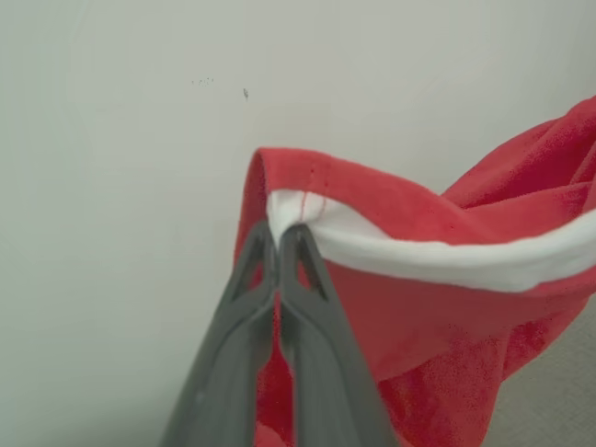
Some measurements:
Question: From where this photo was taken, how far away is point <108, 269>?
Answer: 38.3 cm

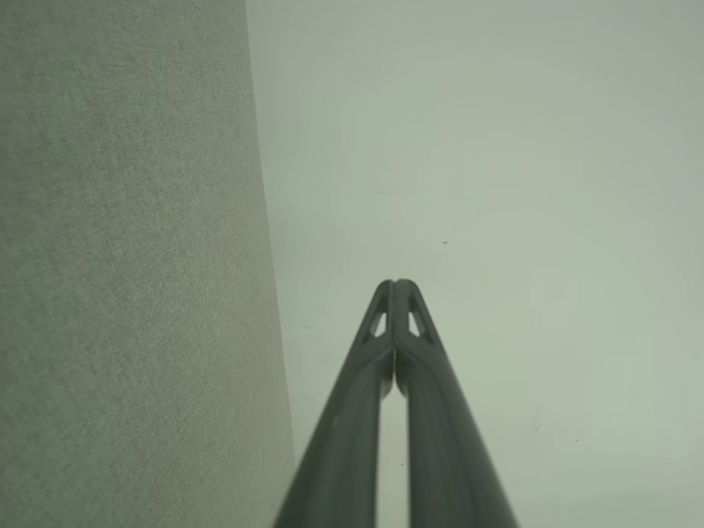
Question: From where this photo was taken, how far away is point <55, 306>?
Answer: 12.4 cm

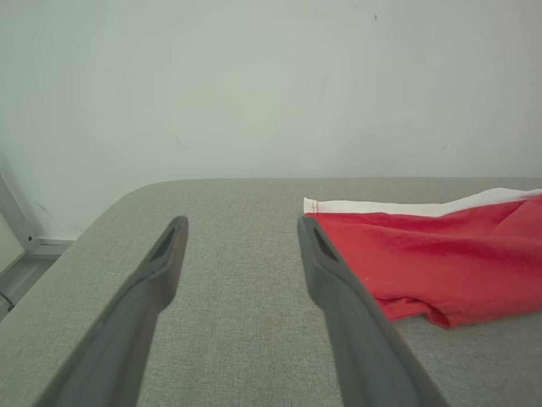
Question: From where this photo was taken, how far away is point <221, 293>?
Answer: 25.2 cm

